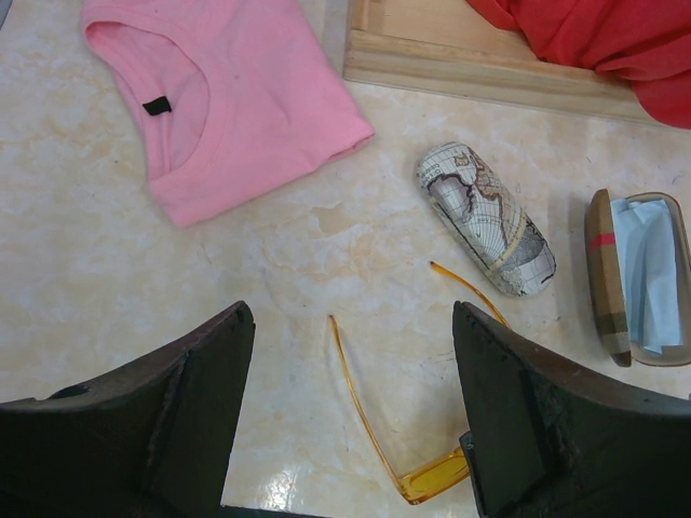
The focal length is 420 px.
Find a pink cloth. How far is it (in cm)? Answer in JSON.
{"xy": [262, 112], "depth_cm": 36.9}
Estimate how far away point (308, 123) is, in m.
0.371
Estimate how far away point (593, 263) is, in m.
0.379
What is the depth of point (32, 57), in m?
0.376
